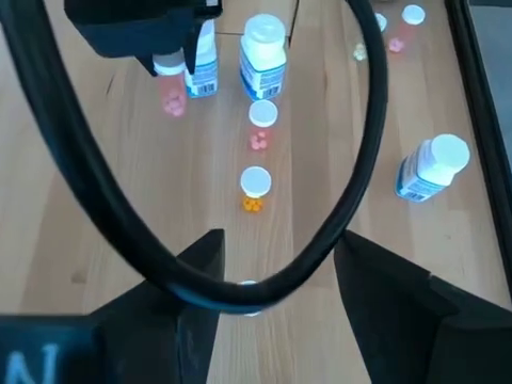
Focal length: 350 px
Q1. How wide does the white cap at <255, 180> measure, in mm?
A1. approximately 27 millimeters

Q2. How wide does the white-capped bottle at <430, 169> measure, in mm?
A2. approximately 48 millimeters

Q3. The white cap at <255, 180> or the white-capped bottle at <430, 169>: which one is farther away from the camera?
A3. the white-capped bottle

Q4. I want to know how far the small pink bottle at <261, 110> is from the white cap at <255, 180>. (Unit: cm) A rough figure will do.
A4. approximately 7 centimeters

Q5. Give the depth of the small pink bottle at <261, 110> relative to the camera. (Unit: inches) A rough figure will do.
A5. approximately 13 inches

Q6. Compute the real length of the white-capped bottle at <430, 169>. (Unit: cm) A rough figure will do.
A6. approximately 9 centimeters

